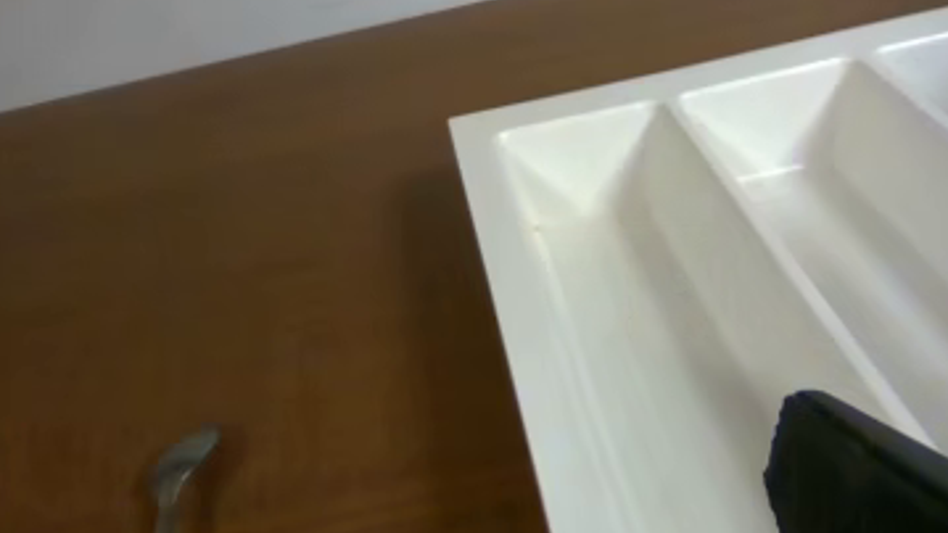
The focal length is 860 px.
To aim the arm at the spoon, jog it 6.6 centimeters to the left and 17.2 centimeters down.
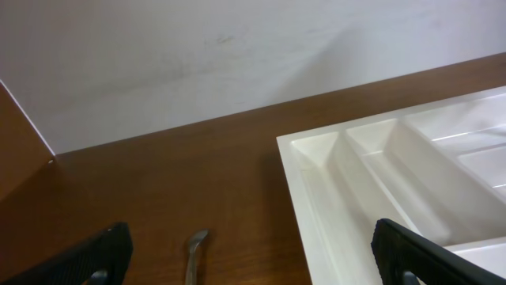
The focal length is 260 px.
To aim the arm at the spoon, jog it 6.9 centimeters to the left and 17.2 centimeters down.
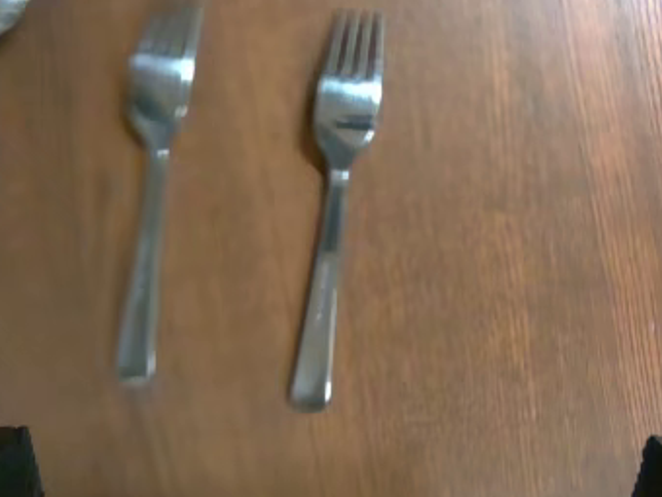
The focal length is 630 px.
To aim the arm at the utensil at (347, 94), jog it 0.6 centimeters to the right and 1.0 centimeters up.
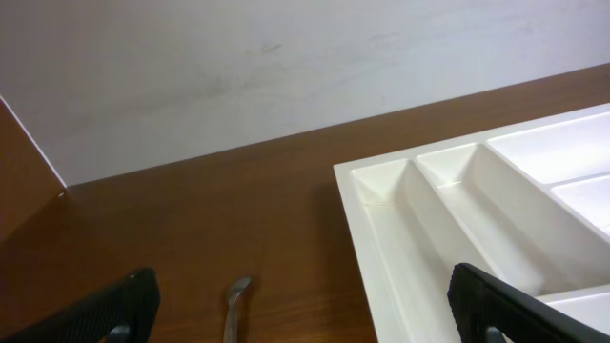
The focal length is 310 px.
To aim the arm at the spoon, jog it 6.9 centimeters to the left and 17.2 centimeters down.
